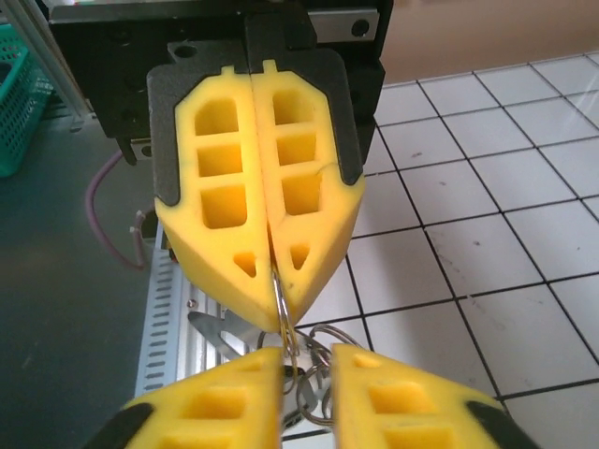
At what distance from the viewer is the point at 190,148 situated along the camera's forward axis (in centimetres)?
8.9

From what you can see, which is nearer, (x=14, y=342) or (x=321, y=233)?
(x=321, y=233)

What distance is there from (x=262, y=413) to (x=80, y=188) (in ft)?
1.913

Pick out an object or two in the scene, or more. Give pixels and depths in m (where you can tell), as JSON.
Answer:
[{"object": "keyring", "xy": [280, 309]}, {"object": "teal basket", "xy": [11, 103]}, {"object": "keys", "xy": [217, 333], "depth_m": 0.373}]

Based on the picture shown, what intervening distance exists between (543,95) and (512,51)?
0.164 m

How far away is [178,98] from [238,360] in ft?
0.212

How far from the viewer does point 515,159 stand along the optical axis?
50.5 centimetres

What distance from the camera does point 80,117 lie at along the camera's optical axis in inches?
25.62

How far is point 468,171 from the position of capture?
49.8cm

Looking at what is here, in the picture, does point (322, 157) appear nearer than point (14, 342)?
Yes

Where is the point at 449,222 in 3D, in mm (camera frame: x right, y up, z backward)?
(183, 8, -450)

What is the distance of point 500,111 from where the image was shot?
56.9cm

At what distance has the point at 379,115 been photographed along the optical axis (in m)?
0.589

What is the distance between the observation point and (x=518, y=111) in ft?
1.860

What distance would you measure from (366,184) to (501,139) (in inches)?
8.48

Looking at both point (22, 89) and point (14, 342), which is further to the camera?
point (22, 89)

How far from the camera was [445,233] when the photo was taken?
0.440 metres

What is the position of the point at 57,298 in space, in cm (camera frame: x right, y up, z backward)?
(-28.4, -8.3, -43.0)
